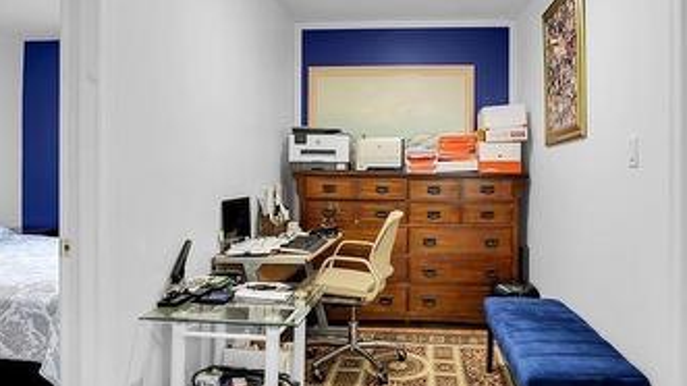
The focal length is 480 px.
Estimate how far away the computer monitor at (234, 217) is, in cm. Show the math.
Edge pixels: (235, 197), (237, 242)
Physical size ≈ 26.3 cm
Size in pixels = √((237 − 235)² + (242 − 197)²) = 45 px
Distance from the camera = focal length × physical size / size in pixels = 480 × 26.3 / 45 = 280.5 cm
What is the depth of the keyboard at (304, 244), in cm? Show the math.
Edge pixels: (282, 245), (335, 239)
Physical size ≈ 33.5 cm
Size in pixels = √((335 − 282)² + (245 − 239)²) = 53 px
Distance from the camera = focal length × physical size / size in pixels = 480 × 33.5 / 53 = 303.4 cm
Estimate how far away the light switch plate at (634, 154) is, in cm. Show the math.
Edge pixels: (633, 136), (633, 168)
Physical size ≈ 13.0 cm
Size in pixels = 168 − 136 = 32 px
Distance from the camera = focal length × physical size / size in pixels = 480 × 13.0 / 32 = 195.0 cm
